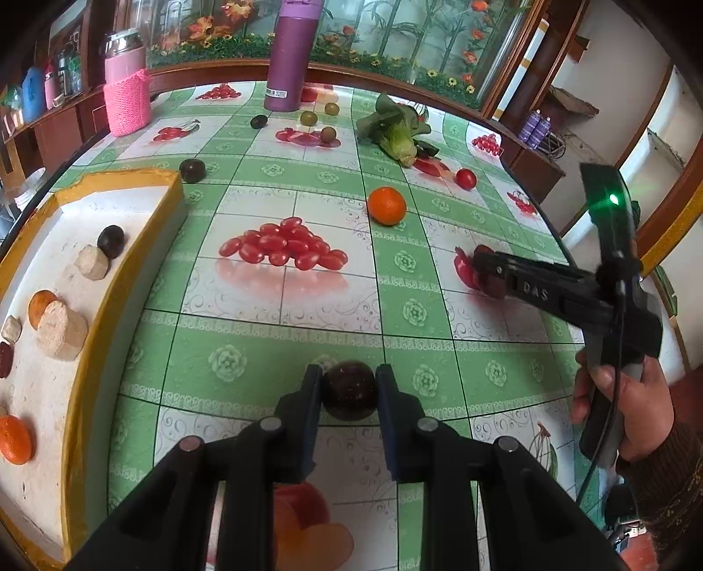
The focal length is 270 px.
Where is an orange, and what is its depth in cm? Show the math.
Pixel: (386, 207)
Opposite edges: (372, 191), (401, 220)
Size in the image = sqrt((401 - 372)^2 + (220 - 191)^2) = 41 px
Physical size ≈ 3.5 cm
Depth = focal length * physical size / size in the image = 270 * 3.5 / 41 = 23.0 cm
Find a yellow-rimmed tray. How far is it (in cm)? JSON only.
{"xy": [137, 199], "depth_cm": 16.8}
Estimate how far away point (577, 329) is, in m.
0.25
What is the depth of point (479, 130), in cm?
45.0
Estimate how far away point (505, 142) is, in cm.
101.5
